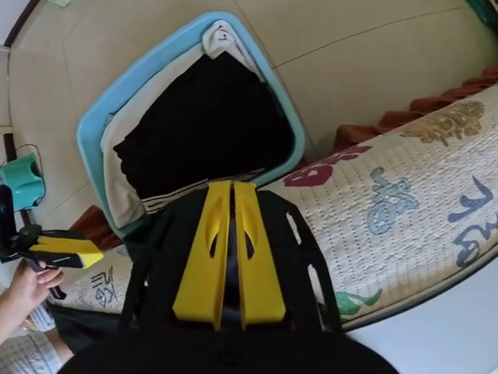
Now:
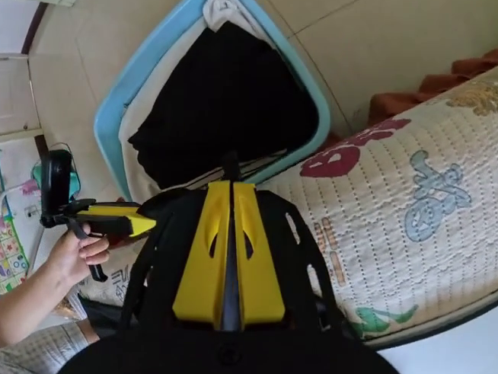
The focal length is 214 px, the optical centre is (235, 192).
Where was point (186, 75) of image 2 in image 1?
[179, 93]
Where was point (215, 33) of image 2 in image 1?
[212, 61]
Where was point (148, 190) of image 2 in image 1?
[126, 200]
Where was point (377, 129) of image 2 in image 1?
[345, 153]
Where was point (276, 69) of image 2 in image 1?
[262, 99]
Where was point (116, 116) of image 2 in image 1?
[100, 123]
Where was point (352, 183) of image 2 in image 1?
[327, 191]
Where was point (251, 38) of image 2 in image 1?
[243, 69]
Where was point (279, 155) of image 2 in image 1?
[257, 173]
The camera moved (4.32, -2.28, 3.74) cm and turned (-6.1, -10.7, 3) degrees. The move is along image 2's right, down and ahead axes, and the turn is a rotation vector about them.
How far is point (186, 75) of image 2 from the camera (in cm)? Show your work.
Match in image 1: (179, 93)
Lens distortion: too large to triangulate
Depth: about 38.2 cm
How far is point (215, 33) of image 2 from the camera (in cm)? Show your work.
Match in image 1: (212, 61)
Lens distortion: too large to triangulate
Depth: about 32.9 cm
